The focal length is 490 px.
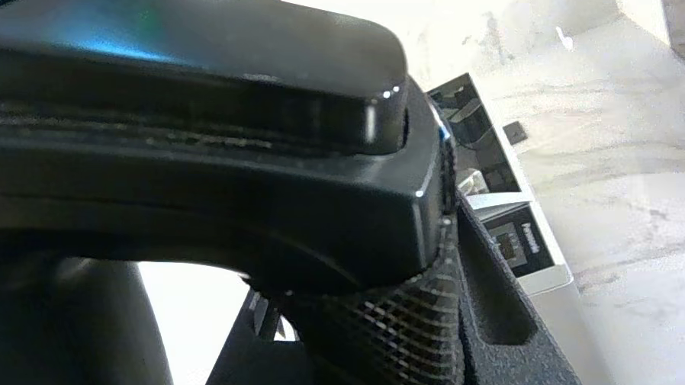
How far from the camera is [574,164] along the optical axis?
105.5 centimetres

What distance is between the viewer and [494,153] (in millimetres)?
592

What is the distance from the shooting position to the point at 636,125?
104.2 cm

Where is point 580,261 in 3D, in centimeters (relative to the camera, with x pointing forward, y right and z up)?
(86.9, 42.0, -12.4)

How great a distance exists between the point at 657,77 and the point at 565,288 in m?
0.877

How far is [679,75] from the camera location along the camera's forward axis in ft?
3.518

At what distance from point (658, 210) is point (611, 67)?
20.07 inches

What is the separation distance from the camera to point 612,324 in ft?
2.516

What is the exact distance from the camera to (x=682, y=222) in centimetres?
82.8

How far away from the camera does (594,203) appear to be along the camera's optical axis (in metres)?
0.952

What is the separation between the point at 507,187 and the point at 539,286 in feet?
0.379

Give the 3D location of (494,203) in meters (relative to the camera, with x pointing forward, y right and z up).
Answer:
(0.537, 0.165, -0.013)

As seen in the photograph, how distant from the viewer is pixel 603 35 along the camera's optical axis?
130.3cm

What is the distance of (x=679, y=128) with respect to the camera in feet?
3.201

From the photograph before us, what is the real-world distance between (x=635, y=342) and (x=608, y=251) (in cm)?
18.0

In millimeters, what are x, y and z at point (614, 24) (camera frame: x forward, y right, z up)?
(1298, 711, 441)

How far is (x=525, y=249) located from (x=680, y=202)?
0.556 meters

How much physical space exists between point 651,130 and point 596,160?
12.2 centimetres
